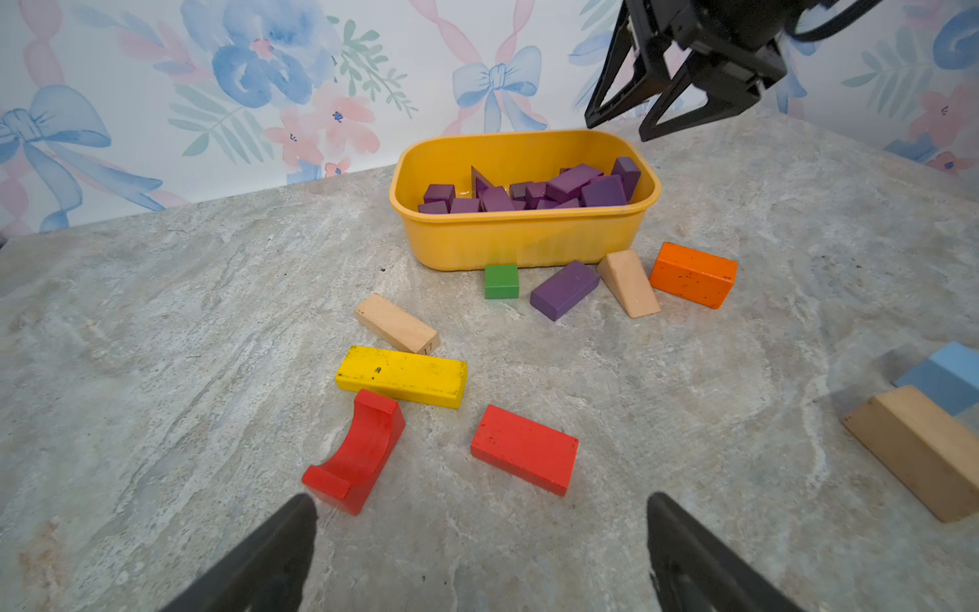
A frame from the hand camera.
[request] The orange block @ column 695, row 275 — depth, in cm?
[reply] 28.2 cm.
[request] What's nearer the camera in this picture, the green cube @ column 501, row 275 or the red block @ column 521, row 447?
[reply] The red block.
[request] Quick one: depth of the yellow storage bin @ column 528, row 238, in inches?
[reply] 11.8 in.
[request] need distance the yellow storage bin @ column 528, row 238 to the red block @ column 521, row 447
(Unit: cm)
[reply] 16.6 cm.
